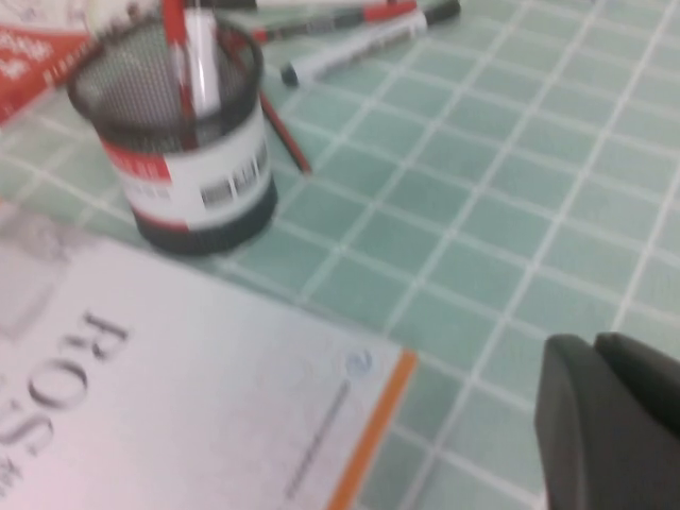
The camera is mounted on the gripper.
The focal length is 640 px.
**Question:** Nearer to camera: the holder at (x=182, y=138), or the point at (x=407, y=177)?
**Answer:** holder at (x=182, y=138)

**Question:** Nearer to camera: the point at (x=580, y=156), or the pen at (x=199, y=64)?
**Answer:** pen at (x=199, y=64)

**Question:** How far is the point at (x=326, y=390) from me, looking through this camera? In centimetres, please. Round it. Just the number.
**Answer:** 30

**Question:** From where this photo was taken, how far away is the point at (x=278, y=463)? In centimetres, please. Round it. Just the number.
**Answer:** 28

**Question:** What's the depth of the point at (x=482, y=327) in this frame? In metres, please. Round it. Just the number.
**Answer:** 0.33

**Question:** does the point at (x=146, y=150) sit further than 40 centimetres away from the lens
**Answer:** No

